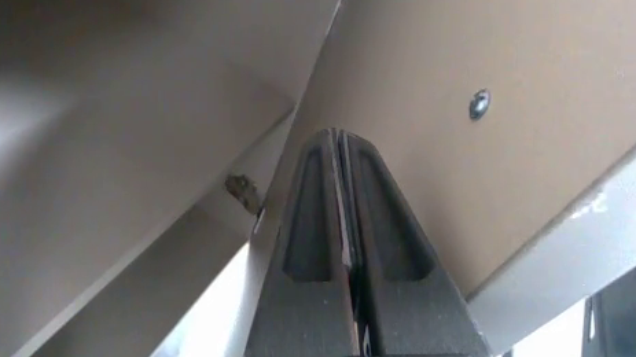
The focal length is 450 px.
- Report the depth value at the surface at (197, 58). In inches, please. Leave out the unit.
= 20.3
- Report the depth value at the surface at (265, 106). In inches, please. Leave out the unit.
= 19.8
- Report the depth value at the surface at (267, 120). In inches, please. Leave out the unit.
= 19.2
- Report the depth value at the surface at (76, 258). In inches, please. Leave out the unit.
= 12.3
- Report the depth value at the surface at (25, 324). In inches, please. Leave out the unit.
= 10.7
